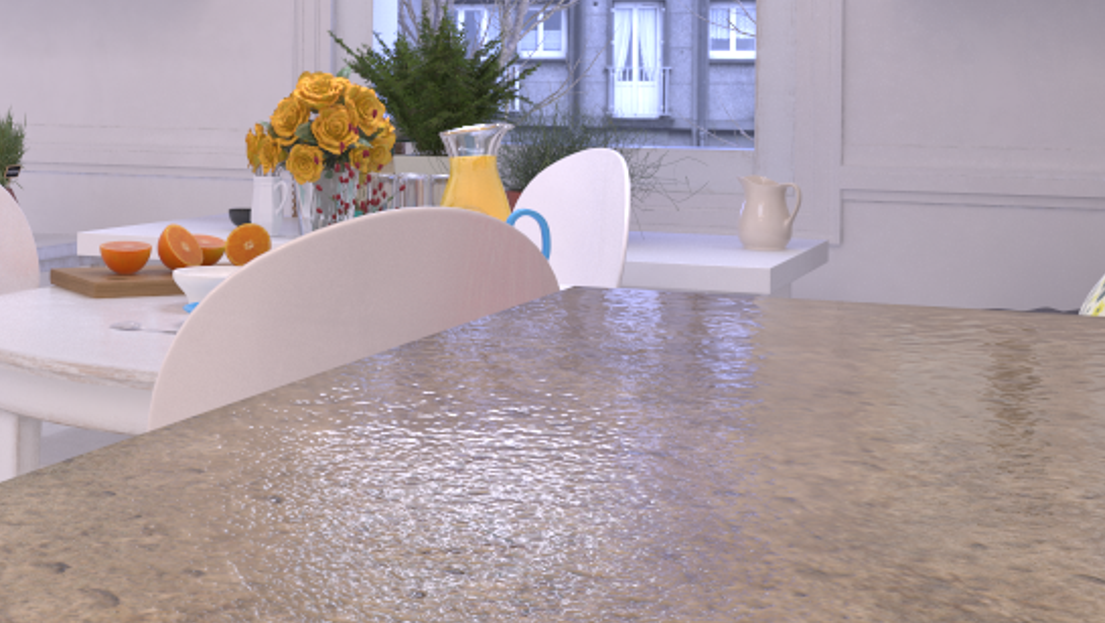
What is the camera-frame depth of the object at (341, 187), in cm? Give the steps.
Edges: (293, 180), (396, 180)
Actual size parallel to the image plane ≈ 25.5 cm
Size in pixels = 396 − 293 = 103 px
Focal length ≈ 1800 px
Distance = focal length × actual size ÷ size in pixels = 1800 × 25.5 ÷ 103 = 445.6 cm
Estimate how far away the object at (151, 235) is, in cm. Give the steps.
Edges: (78, 240), (226, 240)
Actual size parallel to the image plane ≈ 23.4 cm
Size in pixels = 226 − 78 = 148 px
Distance = focal length × actual size ÷ size in pixels = 1800 × 23.4 ÷ 148 = 284.6 cm
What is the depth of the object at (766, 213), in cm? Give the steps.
Edges: (763, 176), (763, 250)
Actual size parallel to the image plane ≈ 15.6 cm
Size in pixels = 250 − 176 = 74 px
Distance = focal length × actual size ÷ size in pixels = 1800 × 15.6 ÷ 74 = 379.5 cm
